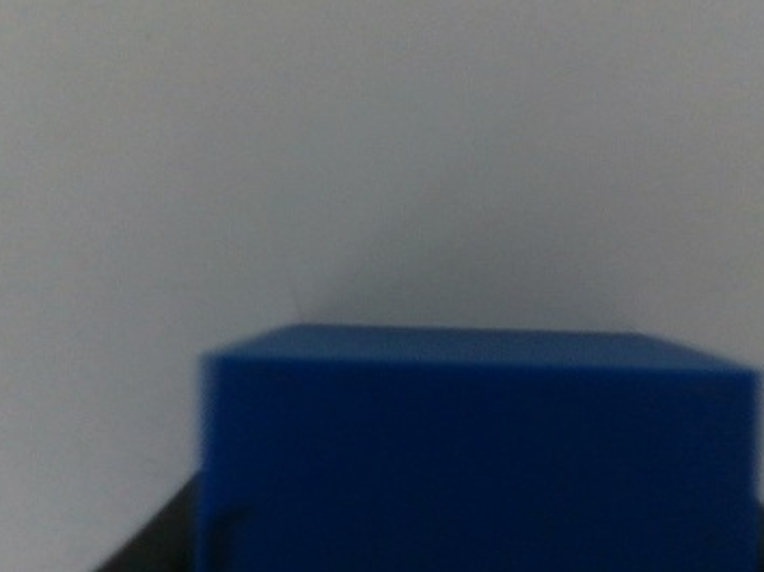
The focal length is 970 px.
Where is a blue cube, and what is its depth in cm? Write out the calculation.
Pixel: (480, 486)
Edge pixels: (199, 498), (754, 498)
Size in pixels = 754 - 199 = 555 px
Real size ≈ 5.2 cm
Depth = focal length * real size / size in pixels = 970 * 5.2 / 555 = 9.1 cm
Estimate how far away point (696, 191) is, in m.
0.136
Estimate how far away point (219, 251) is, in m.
0.138
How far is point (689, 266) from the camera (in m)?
0.136
